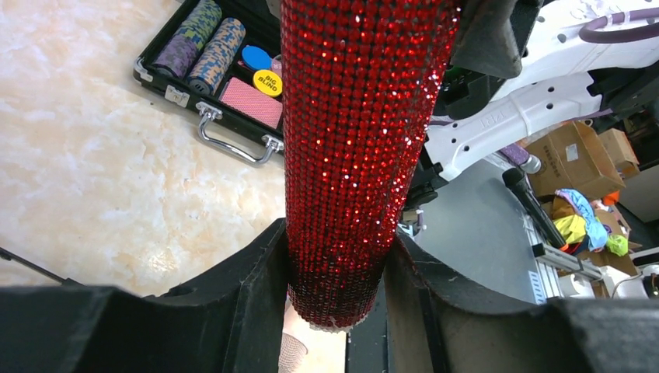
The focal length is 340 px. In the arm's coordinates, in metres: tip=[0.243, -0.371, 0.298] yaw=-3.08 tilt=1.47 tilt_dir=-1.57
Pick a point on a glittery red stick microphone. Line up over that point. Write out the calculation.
Glittery red stick microphone: at (367, 48)
Where the gripper would land: (204, 333)
Offset right in the image ≈ -0.039 m (as if seen from straight overhead; perspective puts the point's pixel right of the landing spot)
Offset up in the image ≈ -0.005 m (as if seen from straight overhead; perspective puts the point's pixel above the landing spot)
Image right, in the arm's axes = (cos(yaw), sin(yaw)) = (cos(-3.08), sin(-3.08)) = (-0.998, -0.062)
Image up, in the arm's axes = (-sin(yaw), cos(yaw)) = (0.062, -0.998)
Move = offset right · image right + offset up · image up = -0.039 · (-0.998, -0.062) + (-0.005) · (0.062, -0.998) = (0.039, 0.007) m
Target = tip + move = (0.243, -0.371) + (0.039, 0.007) = (0.282, -0.364) m
Length of the move = √(0.039² + 0.007²) = 0.040 m
Already lined up (within 0.02 m)? 0.040 ≥ 0.02, so no
